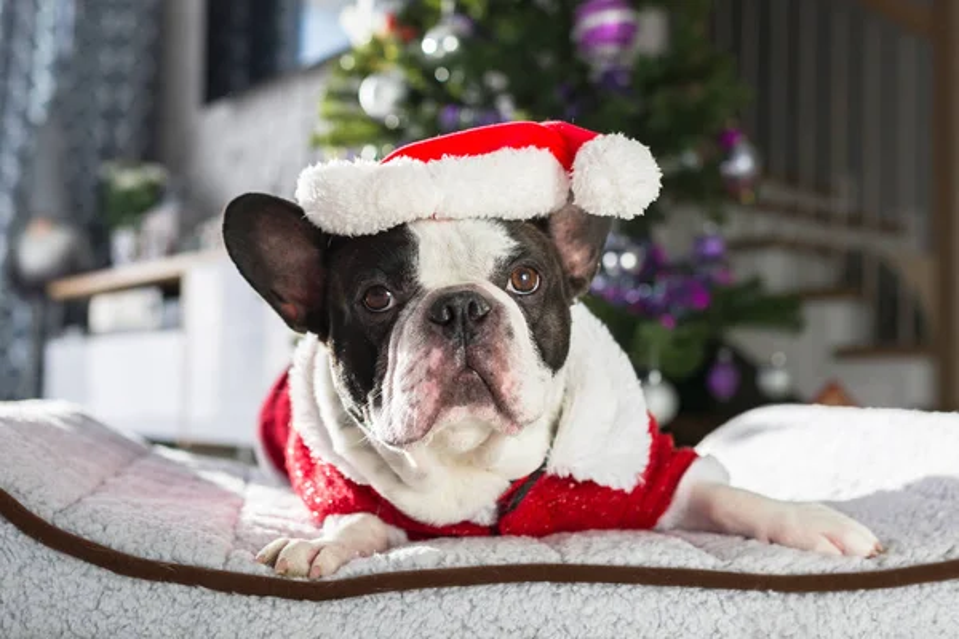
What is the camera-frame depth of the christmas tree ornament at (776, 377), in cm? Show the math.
Opposite edges: (776, 351), (775, 399)
True size parallel to the image plane ~ 13.3 cm
Size in pixels = sqrt((776 - 775)**2 + (399 - 351)**2) = 48 px
Focal length ~ 960 px
Distance from the camera = focal length * true size / size in pixels = 960 * 13.3 / 48 = 266.0 cm
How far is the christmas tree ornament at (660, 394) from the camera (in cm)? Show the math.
Opposite edges: (648, 372), (672, 420)
True size parallel to the image plane ~ 11.6 cm
Size in pixels = sqrt((672 - 648)**2 + (420 - 372)**2) = 54 px
Distance from the camera = focal length * true size / size in pixels = 960 * 11.6 / 54 = 206.2 cm
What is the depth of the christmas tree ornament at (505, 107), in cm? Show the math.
Opposite edges: (501, 93), (510, 121)
True size parallel to the image plane ~ 6.7 cm
Size in pixels = sqrt((510 - 501)**2 + (121 - 93)**2) = 29 px
Distance from the camera = focal length * true size / size in pixels = 960 * 6.7 / 29 = 221.8 cm
